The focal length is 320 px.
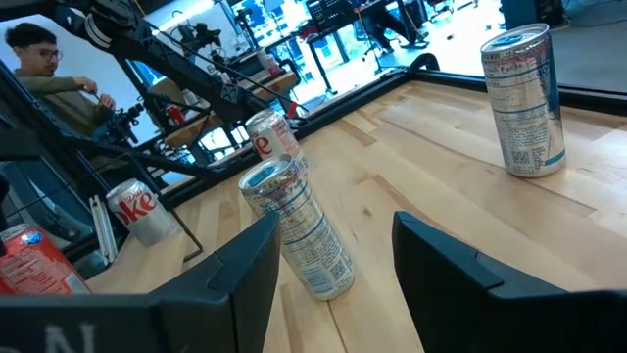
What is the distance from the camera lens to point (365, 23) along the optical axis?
136.01 inches

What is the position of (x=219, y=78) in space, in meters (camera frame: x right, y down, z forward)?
(-0.185, -0.190, 0.622)

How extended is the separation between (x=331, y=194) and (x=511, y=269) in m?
0.398

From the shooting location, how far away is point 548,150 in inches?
11.74

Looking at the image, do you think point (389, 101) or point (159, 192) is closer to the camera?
point (159, 192)

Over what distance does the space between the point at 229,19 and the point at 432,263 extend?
300.9 centimetres

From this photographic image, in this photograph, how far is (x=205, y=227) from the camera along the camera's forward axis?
0.559m

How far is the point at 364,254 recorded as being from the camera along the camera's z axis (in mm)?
334

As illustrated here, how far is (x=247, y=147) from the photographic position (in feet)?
2.483

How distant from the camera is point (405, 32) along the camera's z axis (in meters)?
3.600

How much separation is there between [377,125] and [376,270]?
0.356 metres

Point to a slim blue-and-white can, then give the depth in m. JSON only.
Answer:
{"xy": [299, 230], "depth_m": 0.260}

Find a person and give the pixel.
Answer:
[39, 59]

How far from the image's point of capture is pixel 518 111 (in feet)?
0.940

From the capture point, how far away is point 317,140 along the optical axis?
67.5 centimetres

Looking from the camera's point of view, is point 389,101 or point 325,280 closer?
point 325,280

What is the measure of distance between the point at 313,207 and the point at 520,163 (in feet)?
0.708

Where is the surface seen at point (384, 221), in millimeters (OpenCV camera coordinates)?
(79, 51, 364)

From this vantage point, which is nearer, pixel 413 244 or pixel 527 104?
pixel 413 244
